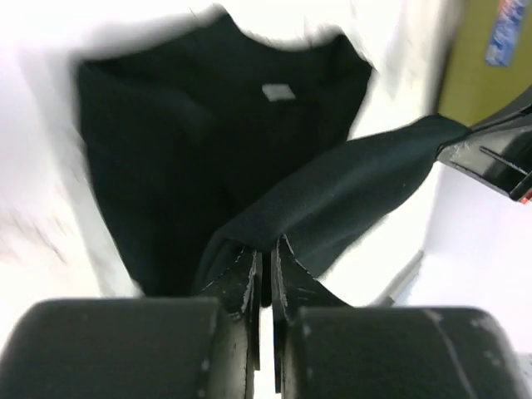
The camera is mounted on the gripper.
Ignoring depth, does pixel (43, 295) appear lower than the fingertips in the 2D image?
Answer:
Yes.
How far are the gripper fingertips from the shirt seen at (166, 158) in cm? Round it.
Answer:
My estimate: 9cm.
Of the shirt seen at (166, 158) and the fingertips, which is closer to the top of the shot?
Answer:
The shirt seen at (166, 158) is nearer the top of the shot than the fingertips.
